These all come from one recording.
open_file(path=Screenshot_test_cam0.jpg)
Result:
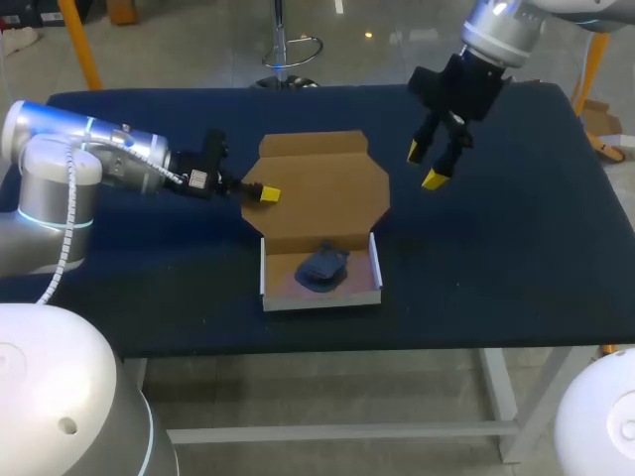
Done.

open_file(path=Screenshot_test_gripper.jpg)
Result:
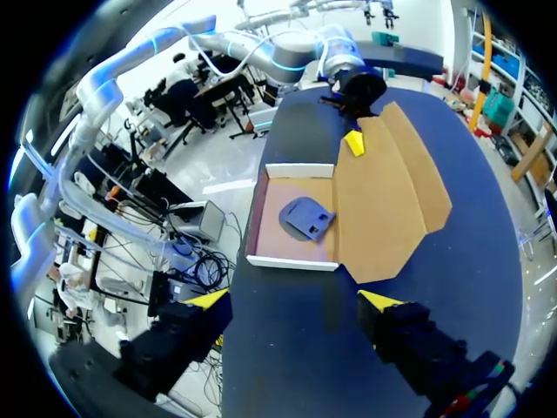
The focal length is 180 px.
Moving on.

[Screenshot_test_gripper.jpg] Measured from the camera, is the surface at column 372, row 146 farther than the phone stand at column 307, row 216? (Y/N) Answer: N
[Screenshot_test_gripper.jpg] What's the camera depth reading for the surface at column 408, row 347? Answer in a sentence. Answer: The surface at column 408, row 347 lies at roughly 46 millimetres from the camera.
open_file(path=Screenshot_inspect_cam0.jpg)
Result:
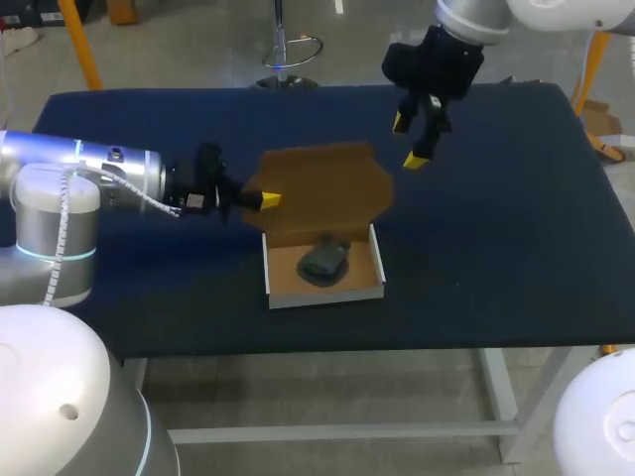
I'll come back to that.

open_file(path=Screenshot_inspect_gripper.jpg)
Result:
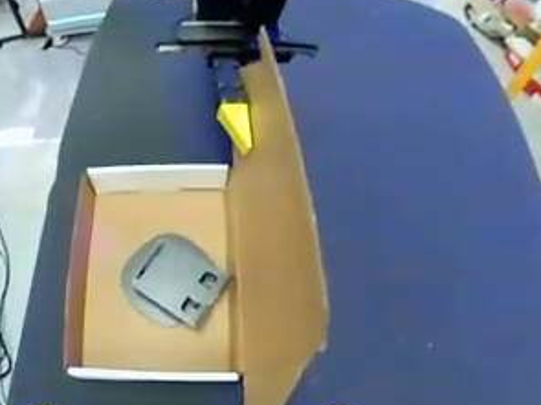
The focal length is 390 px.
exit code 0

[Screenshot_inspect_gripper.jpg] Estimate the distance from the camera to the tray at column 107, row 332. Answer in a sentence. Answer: The camera sees the tray at column 107, row 332 at a depth of 312 millimetres.
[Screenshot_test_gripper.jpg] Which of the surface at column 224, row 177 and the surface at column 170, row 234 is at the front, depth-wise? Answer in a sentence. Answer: From the camera's viewpoint, the closer of the surface at column 224, row 177 and the surface at column 170, row 234 is the surface at column 170, row 234.
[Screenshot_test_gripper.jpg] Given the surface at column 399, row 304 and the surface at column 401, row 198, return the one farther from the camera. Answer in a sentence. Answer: Between the surface at column 399, row 304 and the surface at column 401, row 198, the more distant from the lens is the surface at column 401, row 198.
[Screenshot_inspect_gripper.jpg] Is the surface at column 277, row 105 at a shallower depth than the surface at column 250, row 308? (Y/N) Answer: Y
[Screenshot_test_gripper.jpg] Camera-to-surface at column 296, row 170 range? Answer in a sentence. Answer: In camera coordinates, the surface at column 296, row 170 has a depth of 372 millimetres.
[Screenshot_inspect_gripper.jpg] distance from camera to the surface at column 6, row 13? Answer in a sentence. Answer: The range from the camera to the surface at column 6, row 13 is 1707 millimetres.
